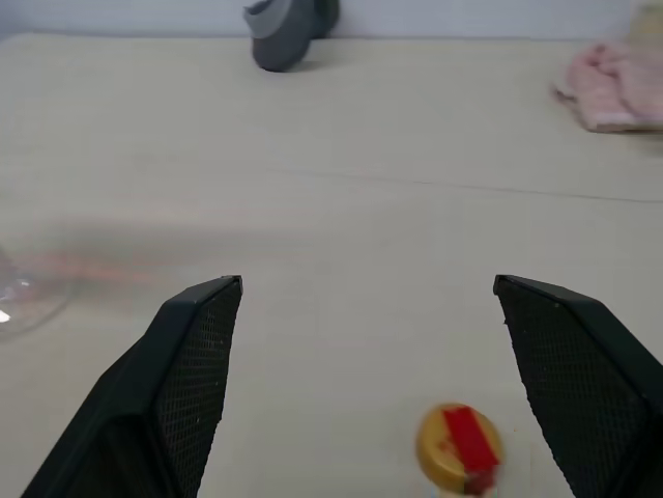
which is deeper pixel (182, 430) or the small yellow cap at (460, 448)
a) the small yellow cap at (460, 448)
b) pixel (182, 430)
a

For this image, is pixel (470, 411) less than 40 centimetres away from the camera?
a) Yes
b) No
a

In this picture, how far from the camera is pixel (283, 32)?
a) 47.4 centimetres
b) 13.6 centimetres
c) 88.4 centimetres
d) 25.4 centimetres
a

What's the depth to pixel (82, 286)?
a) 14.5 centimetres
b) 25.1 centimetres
b

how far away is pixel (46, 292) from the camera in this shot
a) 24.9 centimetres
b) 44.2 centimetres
a

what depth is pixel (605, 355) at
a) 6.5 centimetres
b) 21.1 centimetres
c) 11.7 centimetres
a

